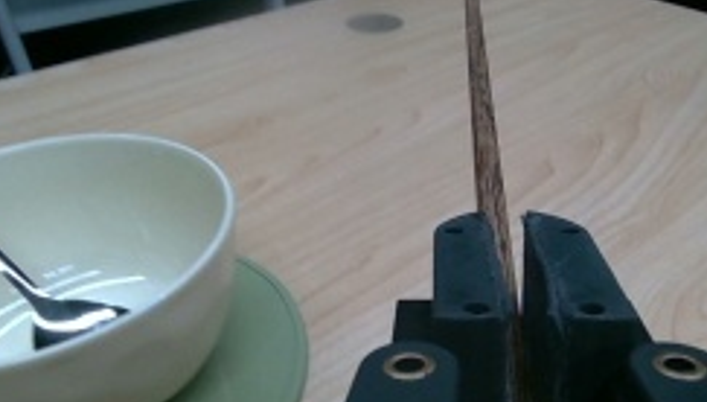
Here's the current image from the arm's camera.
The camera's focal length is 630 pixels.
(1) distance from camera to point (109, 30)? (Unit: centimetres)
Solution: roughly 190.2 cm
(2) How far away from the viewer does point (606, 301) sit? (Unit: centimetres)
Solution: roughly 7.7 cm
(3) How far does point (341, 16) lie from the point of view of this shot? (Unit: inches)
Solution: roughly 23.0 in
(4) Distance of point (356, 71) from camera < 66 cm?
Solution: yes
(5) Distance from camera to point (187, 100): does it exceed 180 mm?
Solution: yes
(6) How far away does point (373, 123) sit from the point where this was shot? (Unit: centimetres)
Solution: roughly 40.9 cm
